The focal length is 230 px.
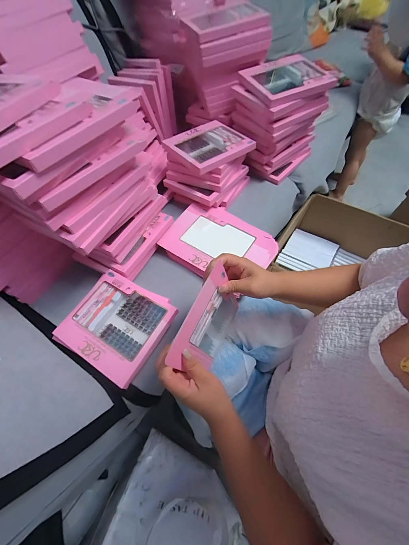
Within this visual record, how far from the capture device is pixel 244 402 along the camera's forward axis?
1.488 ft

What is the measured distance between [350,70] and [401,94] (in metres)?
0.26

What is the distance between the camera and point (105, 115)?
1.099ft

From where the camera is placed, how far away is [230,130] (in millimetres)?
630

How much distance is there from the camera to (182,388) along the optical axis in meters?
0.30

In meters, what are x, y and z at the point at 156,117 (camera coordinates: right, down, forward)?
(-0.147, -0.471, 0.707)

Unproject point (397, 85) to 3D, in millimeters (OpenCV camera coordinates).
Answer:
(709, -688, 856)

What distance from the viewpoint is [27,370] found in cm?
35.5

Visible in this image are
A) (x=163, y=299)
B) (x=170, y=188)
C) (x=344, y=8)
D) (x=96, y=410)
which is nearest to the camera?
(x=96, y=410)

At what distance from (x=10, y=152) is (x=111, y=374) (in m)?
0.34

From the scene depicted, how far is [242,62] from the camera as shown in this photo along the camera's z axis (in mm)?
589

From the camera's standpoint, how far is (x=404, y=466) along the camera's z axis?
16.0 cm

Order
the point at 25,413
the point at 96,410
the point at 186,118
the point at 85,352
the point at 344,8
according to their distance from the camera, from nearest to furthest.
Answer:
the point at 25,413
the point at 96,410
the point at 85,352
the point at 186,118
the point at 344,8

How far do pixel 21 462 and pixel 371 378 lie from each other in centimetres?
37.3

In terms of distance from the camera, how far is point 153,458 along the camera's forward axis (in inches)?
25.14

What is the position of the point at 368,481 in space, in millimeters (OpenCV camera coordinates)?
(122, 156, 174)

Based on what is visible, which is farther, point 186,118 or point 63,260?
point 186,118

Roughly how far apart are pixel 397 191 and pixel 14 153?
1684mm

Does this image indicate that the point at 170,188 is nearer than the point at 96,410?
No

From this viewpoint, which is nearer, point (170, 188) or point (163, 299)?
point (163, 299)

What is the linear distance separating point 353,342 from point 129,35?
106.9cm

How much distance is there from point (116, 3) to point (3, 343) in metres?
1.00

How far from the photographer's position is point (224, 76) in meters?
0.62
